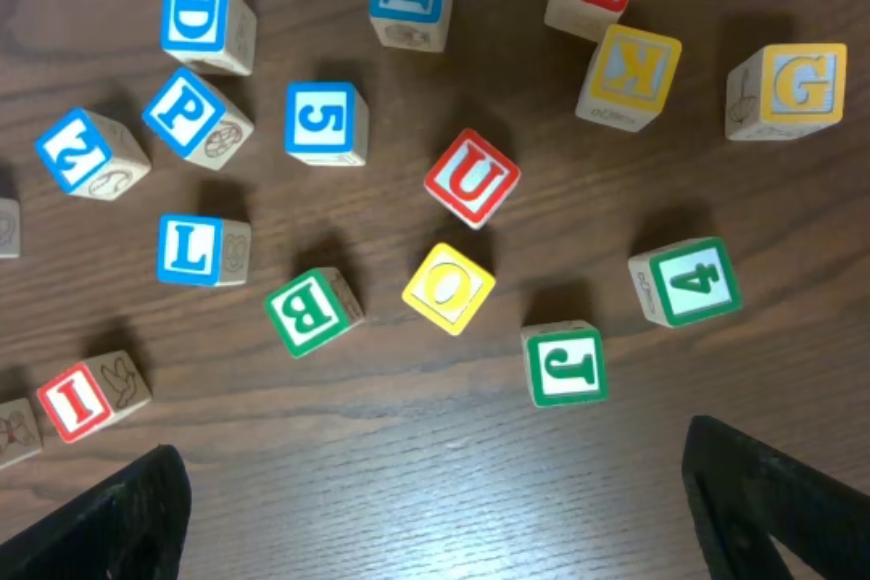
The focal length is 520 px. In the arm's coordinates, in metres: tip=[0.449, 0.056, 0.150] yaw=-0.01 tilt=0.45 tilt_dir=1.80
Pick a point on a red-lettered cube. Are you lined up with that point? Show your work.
Red-lettered cube: at (472, 179)
Spot straight below the gripper: (457, 363)
Offset right in the picture: about 0.008 m
Offset up in the picture: about 0.082 m
Picture right, in the arm's axes = (cos(yaw), sin(yaw)) = (cos(-0.01), sin(-0.01)) = (1.000, -0.010)
Picture up, in the arm's axes = (-sin(yaw), cos(yaw)) = (0.010, 1.000)
Move = offset right * picture right + offset up * picture up = 0.008 * (1.000, -0.010) + 0.082 * (0.010, 1.000) = (0.009, 0.082) m
Goal = tip + move = (0.449, 0.056) + (0.009, 0.082) = (0.458, 0.138) m
Length of the move = sqrt(0.009^2 + 0.082^2) = 0.082 m
Lined up (within 0.02 m)? 0.082 >= 0.02, so no
